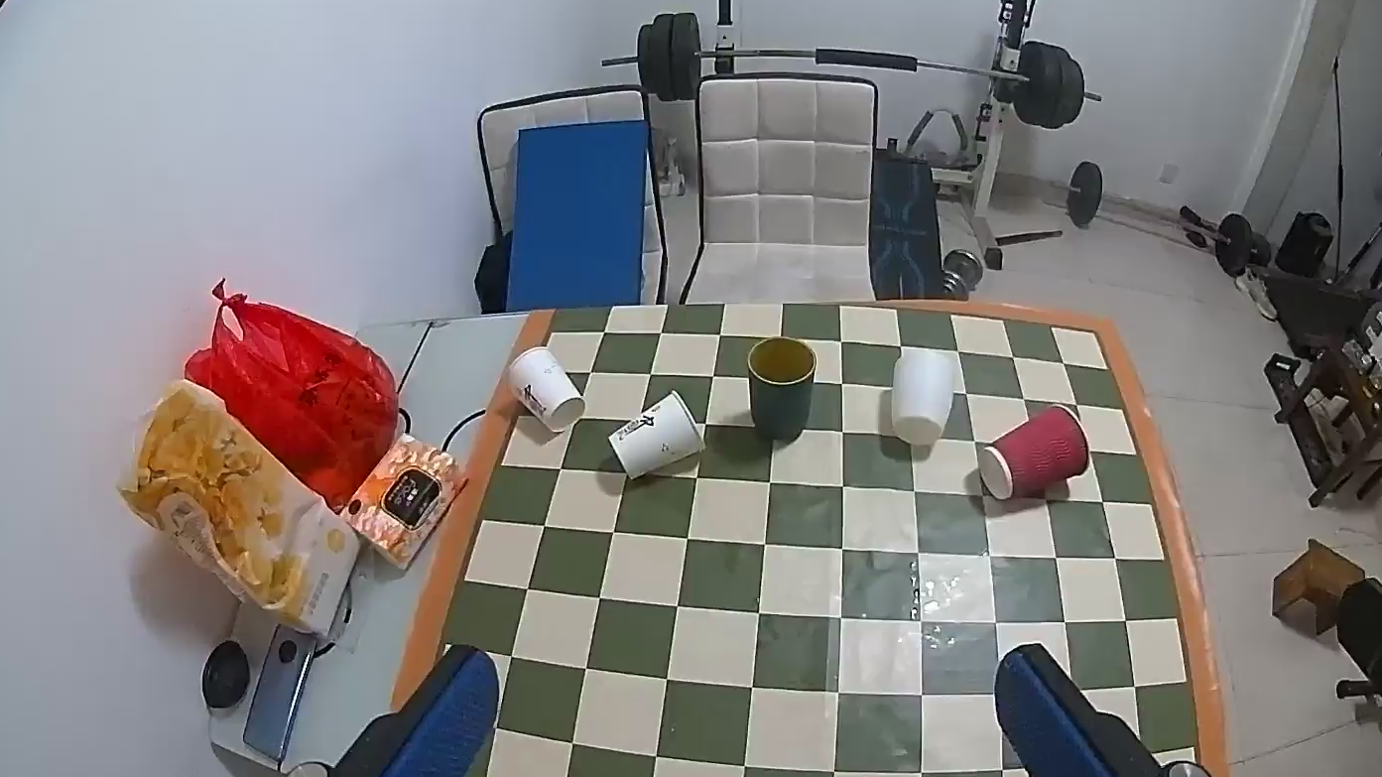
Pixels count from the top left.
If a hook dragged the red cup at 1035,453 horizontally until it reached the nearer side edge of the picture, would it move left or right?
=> right
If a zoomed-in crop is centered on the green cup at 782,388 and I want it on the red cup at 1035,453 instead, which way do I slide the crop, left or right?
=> right
